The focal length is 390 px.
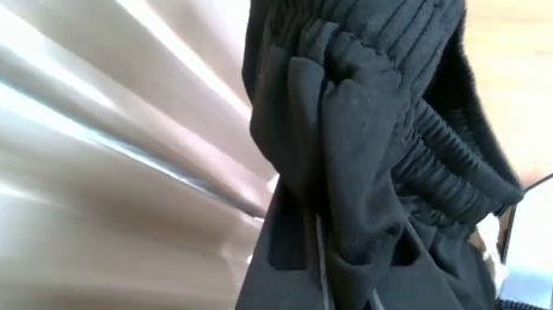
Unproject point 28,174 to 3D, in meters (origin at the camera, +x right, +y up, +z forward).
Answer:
(-0.330, -0.027, 0.531)

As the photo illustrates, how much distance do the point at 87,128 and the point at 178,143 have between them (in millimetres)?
215

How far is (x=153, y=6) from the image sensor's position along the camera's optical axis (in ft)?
2.24

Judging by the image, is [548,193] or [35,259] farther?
[548,193]

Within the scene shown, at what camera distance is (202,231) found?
94.1 centimetres

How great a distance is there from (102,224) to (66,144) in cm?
16.2

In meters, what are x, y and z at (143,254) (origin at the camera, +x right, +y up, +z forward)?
(-0.256, -0.194, 0.759)

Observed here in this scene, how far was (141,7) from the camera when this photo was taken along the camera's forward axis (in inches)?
26.00

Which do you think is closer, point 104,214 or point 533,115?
point 104,214

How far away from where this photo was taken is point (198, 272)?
0.92 metres

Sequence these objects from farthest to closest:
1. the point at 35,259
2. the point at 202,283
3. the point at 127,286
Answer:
1. the point at 202,283
2. the point at 127,286
3. the point at 35,259

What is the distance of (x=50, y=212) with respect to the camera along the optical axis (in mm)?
574

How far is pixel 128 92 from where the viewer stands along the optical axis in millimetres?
673

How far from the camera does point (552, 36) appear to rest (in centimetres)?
113.8

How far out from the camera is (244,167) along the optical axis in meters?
1.08

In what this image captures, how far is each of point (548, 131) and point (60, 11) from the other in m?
1.18

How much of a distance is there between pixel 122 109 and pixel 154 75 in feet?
0.33

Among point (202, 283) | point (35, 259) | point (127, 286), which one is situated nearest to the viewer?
point (35, 259)

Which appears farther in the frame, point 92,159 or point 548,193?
point 548,193

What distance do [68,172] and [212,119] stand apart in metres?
0.38

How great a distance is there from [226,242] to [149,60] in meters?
0.54

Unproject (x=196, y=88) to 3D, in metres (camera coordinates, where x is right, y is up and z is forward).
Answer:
(-0.166, 0.138, 0.830)

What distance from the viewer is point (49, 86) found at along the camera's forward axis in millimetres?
532
